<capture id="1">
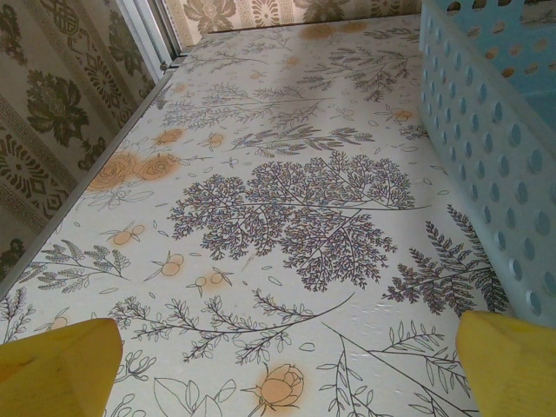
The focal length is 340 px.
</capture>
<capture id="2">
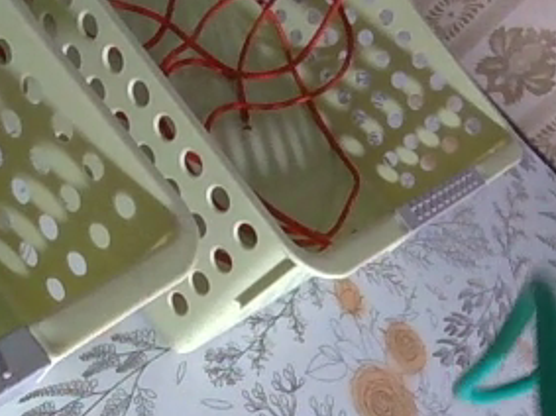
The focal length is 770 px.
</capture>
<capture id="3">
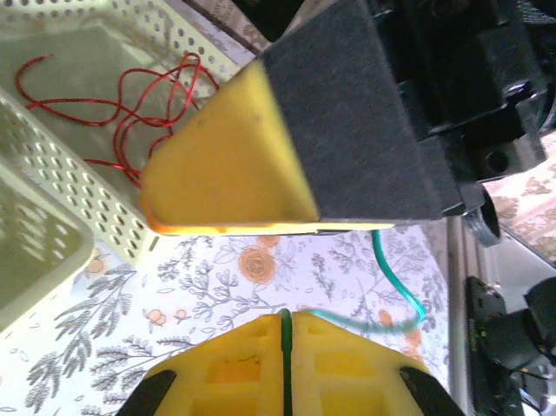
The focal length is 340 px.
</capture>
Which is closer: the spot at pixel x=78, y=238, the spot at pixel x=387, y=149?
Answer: The spot at pixel x=387, y=149.
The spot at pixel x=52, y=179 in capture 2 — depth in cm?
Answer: 23.2 cm.
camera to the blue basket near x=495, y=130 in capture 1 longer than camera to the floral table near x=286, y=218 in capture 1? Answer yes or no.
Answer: No.
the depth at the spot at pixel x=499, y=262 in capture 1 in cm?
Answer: 14.3 cm.
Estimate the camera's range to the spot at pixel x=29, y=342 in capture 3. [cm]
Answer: 21.5 cm.
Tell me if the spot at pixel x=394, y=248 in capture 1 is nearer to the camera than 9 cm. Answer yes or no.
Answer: No.
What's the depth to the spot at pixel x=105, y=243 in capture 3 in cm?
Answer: 27.3 cm.
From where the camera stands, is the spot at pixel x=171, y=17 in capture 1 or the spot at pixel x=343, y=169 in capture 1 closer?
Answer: The spot at pixel x=343, y=169 in capture 1.
